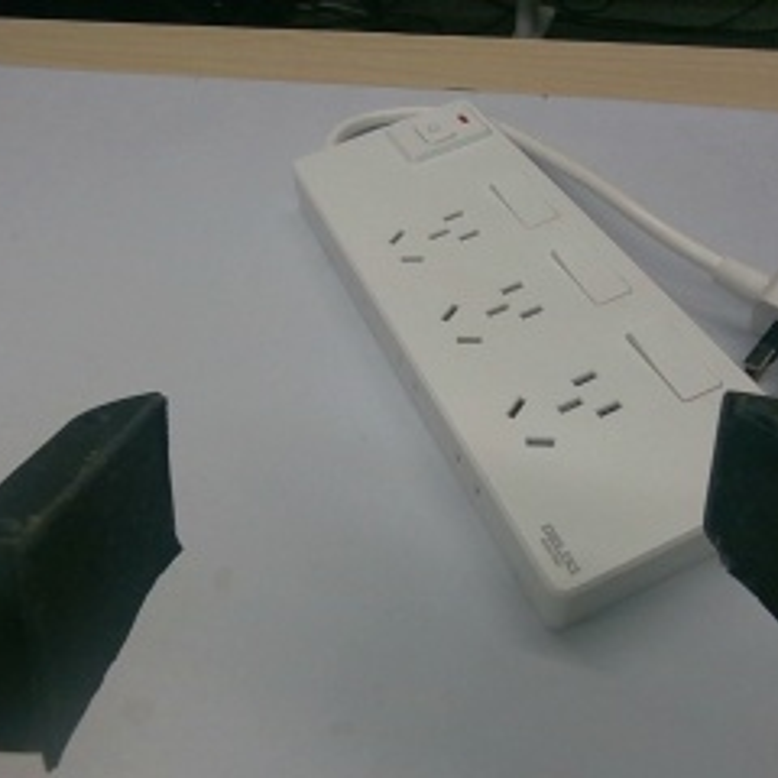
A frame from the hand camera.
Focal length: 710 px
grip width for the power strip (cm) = 8.7
